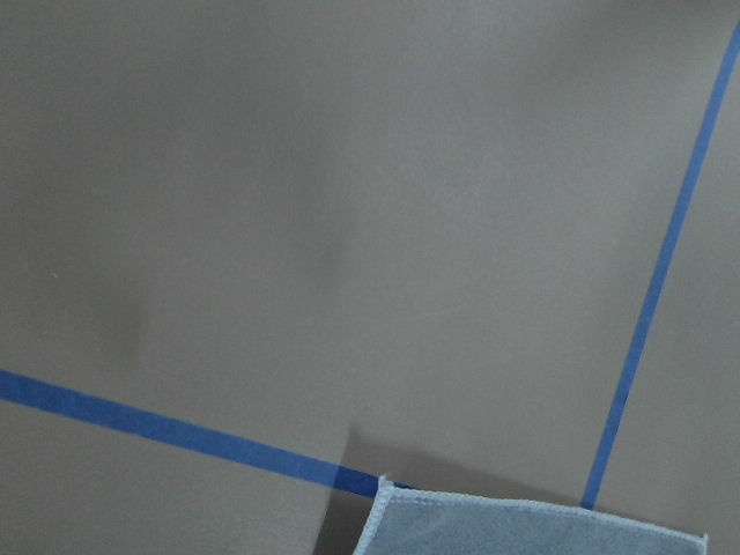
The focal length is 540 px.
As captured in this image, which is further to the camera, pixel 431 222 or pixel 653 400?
pixel 653 400

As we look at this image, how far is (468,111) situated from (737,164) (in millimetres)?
192

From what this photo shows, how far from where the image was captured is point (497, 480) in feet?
0.894

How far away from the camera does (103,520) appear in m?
0.206

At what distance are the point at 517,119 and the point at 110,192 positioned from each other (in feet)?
0.621

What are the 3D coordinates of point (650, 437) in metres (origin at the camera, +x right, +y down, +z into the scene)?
(0.163, 0.092, 0.311)

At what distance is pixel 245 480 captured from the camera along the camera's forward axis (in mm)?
225

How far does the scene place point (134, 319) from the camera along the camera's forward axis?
207 mm

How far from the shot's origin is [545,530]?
0.930 feet

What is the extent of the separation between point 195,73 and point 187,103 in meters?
0.012

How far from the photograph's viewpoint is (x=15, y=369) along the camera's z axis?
19.3cm

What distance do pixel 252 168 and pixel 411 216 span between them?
7.5 cm

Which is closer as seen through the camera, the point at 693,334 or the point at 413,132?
the point at 413,132

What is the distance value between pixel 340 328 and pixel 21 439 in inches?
5.01

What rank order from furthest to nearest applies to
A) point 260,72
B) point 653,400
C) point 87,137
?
point 653,400
point 260,72
point 87,137

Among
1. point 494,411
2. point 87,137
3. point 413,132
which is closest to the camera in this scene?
point 87,137

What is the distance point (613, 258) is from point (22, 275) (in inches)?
10.95

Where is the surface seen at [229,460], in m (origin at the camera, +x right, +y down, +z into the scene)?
(-0.058, 0.075, 0.222)

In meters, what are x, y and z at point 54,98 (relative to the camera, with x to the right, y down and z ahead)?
(-0.114, -0.066, 0.194)

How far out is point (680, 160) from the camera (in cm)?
31.0

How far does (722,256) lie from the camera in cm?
32.7

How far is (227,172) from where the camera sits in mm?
217

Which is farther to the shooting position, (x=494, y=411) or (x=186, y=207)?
(x=494, y=411)
